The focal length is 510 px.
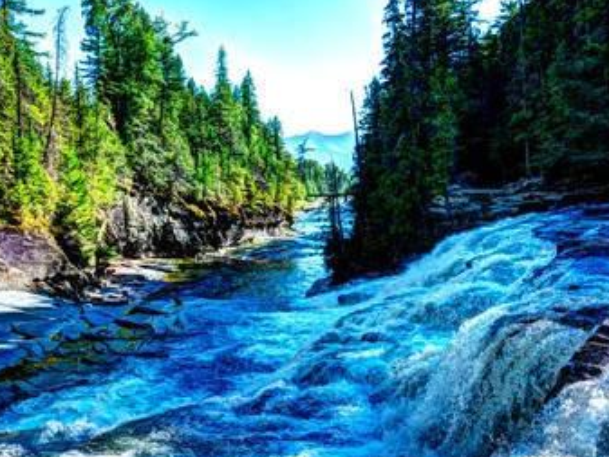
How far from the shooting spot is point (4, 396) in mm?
11294

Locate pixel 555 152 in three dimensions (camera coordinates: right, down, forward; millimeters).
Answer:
(12407, -3742, 25163)

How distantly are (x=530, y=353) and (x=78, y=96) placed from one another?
39413 mm

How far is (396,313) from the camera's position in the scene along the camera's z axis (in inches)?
587

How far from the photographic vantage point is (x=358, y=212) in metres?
30.6

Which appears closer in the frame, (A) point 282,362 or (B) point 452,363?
(B) point 452,363

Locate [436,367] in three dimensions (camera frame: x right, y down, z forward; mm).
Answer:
(2550, 2693, 9768)

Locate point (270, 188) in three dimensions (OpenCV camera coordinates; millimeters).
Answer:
(-5174, -5962, 76330)

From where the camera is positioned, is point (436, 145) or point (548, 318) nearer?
point (548, 318)

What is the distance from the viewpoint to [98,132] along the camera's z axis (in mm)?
37444

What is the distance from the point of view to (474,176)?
39644 millimetres

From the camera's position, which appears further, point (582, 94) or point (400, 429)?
point (582, 94)

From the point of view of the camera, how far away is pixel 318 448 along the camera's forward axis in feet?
27.9

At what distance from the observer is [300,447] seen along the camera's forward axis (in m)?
8.59

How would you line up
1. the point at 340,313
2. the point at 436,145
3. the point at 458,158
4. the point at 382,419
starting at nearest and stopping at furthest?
the point at 382,419 < the point at 340,313 < the point at 436,145 < the point at 458,158

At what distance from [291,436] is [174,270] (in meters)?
29.3

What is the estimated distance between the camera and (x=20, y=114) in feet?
108

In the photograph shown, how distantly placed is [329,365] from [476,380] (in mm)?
4325

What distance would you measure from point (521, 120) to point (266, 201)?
4190cm

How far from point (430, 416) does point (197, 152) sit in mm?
53477

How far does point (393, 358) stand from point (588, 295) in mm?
4542

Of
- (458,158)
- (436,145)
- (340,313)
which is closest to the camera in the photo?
(340,313)

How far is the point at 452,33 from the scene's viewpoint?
150 feet
